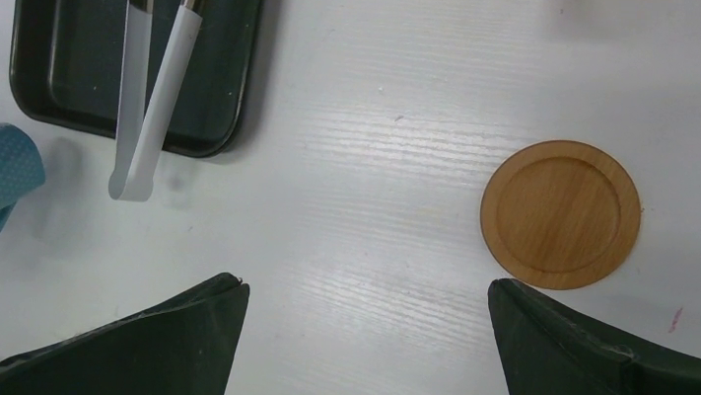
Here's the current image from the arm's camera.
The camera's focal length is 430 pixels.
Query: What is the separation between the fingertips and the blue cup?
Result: 360 millimetres.
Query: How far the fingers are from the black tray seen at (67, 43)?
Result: 398 millimetres.
